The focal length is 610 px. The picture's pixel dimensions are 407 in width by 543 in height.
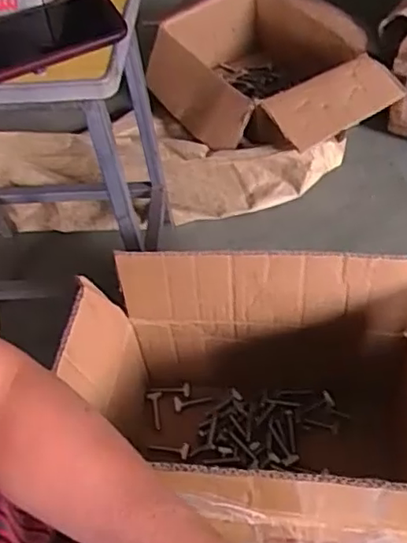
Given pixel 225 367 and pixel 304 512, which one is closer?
pixel 304 512

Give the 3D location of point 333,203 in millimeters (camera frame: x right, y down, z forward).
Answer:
(234, -122, 1101)

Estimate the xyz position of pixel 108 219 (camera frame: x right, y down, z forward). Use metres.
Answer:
(-0.163, -0.090, 1.059)

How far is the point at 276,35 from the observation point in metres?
1.264

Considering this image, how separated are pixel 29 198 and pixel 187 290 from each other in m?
0.450

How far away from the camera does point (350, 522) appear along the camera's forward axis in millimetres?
558

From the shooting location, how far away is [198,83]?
1.101 m

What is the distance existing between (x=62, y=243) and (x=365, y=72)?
599 millimetres

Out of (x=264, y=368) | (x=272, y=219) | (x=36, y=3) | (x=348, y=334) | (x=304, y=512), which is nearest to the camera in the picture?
(x=304, y=512)

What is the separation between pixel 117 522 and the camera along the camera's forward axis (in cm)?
34.6

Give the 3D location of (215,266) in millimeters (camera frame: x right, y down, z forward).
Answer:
(13, -5, 653)

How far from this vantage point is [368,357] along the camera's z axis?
2.421 ft

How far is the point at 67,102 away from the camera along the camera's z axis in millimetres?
598

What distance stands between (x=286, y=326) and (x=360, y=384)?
0.514ft

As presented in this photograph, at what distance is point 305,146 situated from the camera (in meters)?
1.064

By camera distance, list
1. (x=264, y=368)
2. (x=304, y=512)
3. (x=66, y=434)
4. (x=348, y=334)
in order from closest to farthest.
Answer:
(x=66, y=434) < (x=304, y=512) < (x=348, y=334) < (x=264, y=368)

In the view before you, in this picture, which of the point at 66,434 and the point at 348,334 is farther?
the point at 348,334

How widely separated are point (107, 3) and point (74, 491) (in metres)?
0.481

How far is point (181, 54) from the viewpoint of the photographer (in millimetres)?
1137

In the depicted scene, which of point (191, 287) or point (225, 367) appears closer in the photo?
point (191, 287)

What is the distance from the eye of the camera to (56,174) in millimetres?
1154

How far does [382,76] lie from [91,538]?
0.913m

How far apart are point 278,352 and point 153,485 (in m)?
0.445
